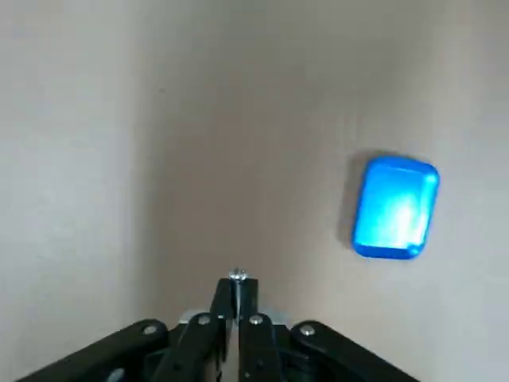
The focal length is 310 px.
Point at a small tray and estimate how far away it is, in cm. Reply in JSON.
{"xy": [396, 206], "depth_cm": 32.4}
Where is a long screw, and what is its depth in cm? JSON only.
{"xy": [237, 278], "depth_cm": 14.5}
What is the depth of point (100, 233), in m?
0.289
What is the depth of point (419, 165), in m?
0.324
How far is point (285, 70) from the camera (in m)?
0.296
